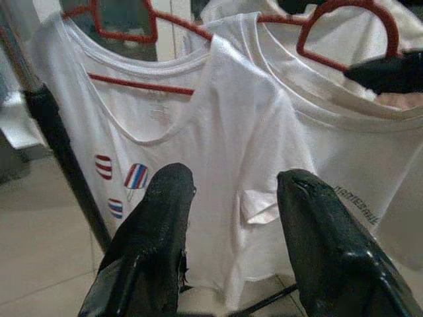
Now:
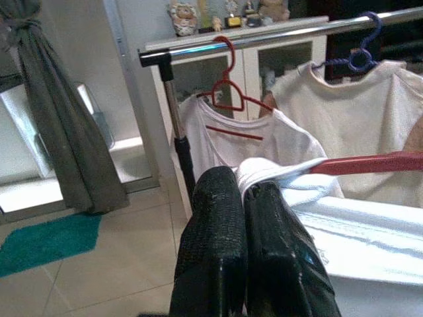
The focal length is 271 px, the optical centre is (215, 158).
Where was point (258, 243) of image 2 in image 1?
on the gripper
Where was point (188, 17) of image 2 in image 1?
out of view
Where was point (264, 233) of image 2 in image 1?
on the gripper
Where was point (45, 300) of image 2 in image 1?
out of view
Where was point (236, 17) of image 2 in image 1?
out of view
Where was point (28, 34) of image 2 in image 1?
out of view
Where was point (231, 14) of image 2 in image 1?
out of view
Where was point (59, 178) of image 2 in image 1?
out of view
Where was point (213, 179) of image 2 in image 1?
on the gripper
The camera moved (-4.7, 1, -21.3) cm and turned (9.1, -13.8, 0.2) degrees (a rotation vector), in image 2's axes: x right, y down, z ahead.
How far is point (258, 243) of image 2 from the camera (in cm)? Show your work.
Same point in image 1: it moves with the camera, so can't triangulate
Estimated depth ≈ 6.2 cm
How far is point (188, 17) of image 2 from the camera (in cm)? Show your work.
Same point in image 1: out of view, so can't triangulate
Estimated depth ≈ 116.2 cm
